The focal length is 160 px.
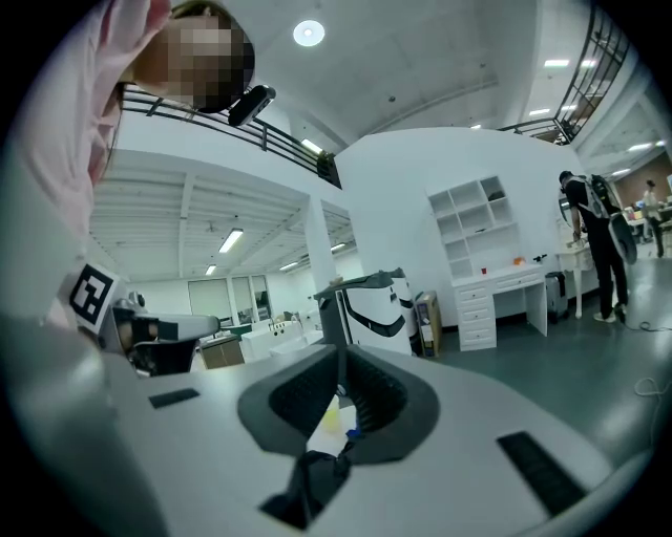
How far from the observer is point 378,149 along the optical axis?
2355 mm

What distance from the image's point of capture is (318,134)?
14.609 feet

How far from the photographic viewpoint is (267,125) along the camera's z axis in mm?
1898

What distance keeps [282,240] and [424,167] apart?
3.55 m

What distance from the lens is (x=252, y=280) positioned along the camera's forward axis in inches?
223.14

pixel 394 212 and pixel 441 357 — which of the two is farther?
pixel 394 212

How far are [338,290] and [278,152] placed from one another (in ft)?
7.39

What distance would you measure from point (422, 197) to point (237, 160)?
2366 millimetres

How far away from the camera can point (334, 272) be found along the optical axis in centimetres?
205.5

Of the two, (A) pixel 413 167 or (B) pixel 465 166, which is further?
(A) pixel 413 167

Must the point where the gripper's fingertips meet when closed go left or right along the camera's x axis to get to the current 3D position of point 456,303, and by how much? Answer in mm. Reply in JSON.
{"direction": "right", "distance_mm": 1200}

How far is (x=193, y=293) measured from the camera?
4435mm

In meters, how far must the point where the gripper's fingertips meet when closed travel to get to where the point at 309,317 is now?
6.96

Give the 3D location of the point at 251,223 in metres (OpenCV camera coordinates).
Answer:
(-1.728, -0.833, 2.842)

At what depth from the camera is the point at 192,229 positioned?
2.23m

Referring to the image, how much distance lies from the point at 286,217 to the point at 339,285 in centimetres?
235.8

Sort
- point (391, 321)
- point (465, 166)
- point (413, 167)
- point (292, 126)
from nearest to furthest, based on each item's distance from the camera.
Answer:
point (391, 321) → point (465, 166) → point (413, 167) → point (292, 126)

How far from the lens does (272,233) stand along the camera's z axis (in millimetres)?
3451

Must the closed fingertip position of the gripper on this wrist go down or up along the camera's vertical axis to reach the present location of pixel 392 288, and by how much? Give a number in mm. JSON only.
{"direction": "down", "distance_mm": 140}

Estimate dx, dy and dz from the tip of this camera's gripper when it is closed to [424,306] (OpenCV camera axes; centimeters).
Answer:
(88.8, 36.7, 138.2)

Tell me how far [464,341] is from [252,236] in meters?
4.25

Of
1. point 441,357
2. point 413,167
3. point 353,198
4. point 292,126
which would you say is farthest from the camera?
point 292,126

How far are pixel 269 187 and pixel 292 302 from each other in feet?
17.18

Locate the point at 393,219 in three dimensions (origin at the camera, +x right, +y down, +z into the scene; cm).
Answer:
(82.8, -71.0, 230.3)

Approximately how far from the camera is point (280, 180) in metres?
1.74

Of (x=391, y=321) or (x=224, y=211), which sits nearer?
(x=391, y=321)

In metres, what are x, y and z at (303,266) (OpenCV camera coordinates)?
(-1.517, 0.039, 6.748)
